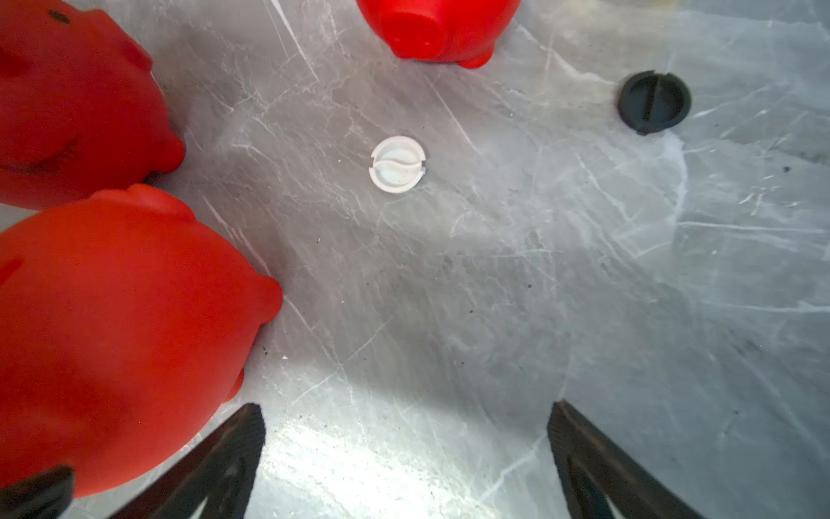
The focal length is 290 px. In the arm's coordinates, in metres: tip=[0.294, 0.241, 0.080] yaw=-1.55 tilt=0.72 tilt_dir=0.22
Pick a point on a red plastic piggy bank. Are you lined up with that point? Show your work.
Red plastic piggy bank: at (87, 136)
Where the gripper would land, going straight down: (429, 383)
Error right in the image ≈ -0.181 m
Error up in the image ≈ 0.123 m
Image right, in the arm's axes = (cos(yaw), sin(yaw)) = (cos(-1.55), sin(-1.55)) = (0.021, -1.000)
Image up, in the arm's axes = (-sin(yaw), cos(yaw)) = (1.000, 0.021)
Move = error right * image right + error up * image up = -0.181 * (0.021, -1.000) + 0.123 * (1.000, 0.021) = (0.119, 0.184) m
New position = tip + move = (0.294, 0.241) + (0.119, 0.184) = (0.413, 0.425) m
Distance to move = sqrt(0.119^2 + 0.184^2) = 0.219 m
Lined up (within 0.02 m)? 0.219 >= 0.02, so no
